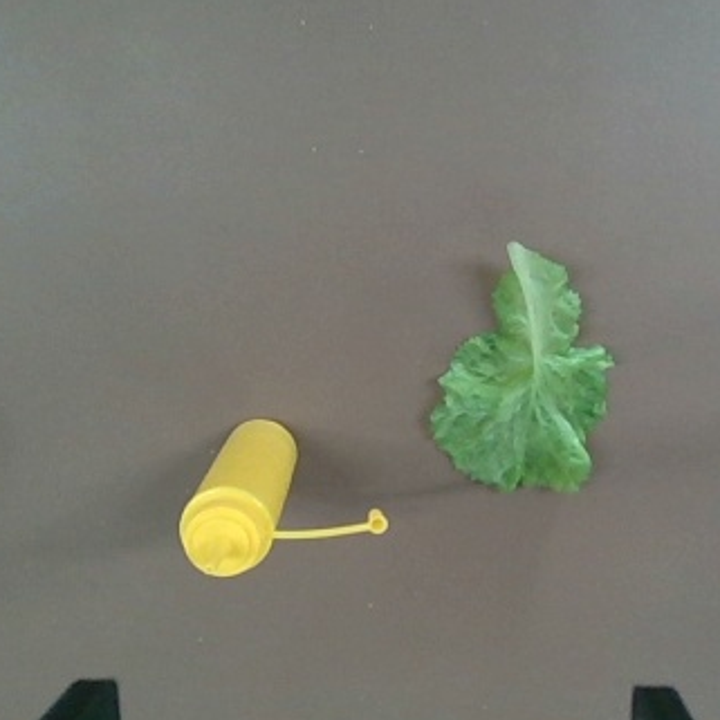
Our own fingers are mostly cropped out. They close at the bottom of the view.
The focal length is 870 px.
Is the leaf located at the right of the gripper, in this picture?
Yes
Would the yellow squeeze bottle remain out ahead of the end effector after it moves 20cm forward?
Yes
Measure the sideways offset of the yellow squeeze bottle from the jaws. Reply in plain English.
Measured sideways from the fingers, the position of the yellow squeeze bottle is 8.9cm to the left.
